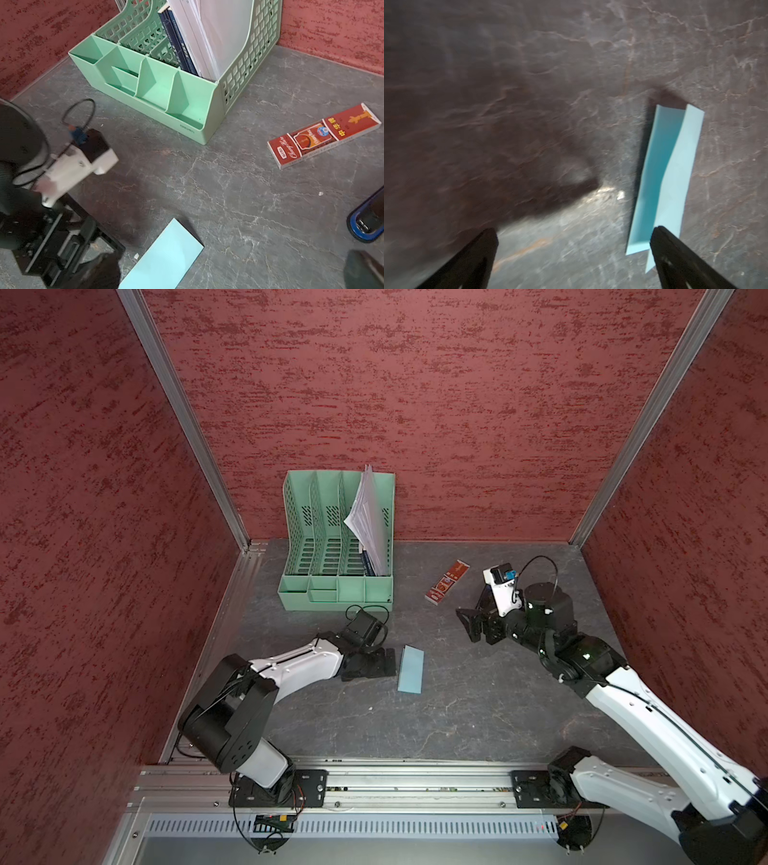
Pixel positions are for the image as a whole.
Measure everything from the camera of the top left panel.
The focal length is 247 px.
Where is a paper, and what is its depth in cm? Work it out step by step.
Location: (159, 276)
Edge pixels: (139, 259), (176, 286)
Size in pixels = sqrt((176 - 139)**2 + (286 - 259)**2) = 46 px
Actual size ~ 6.3 cm
Depth = focal length * actual size / size in pixels = 247 * 6.3 / 46 = 33.8 cm
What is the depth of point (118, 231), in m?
0.380
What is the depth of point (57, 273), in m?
0.253
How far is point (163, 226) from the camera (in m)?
0.378
